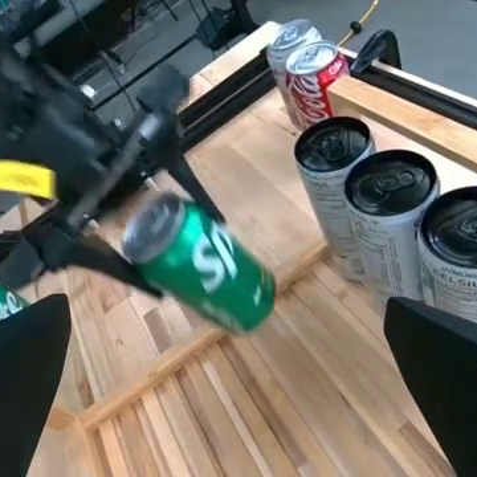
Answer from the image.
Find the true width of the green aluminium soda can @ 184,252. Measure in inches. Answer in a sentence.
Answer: The real-world width of the green aluminium soda can @ 184,252 is close to 2.3 inches.
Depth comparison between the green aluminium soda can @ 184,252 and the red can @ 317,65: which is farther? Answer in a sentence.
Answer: As for the green aluminium soda can @ 184,252 and the red can @ 317,65, the farther away is the red can.
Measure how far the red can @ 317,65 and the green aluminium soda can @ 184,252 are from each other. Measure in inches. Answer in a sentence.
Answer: The distance separating the red can @ 317,65 and the green aluminium soda can @ 184,252 is roughly 10.9 inches.
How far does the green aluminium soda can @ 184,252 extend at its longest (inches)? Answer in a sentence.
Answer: The true length of the green aluminium soda can @ 184,252, not its pixel size, is 4.8 inches.
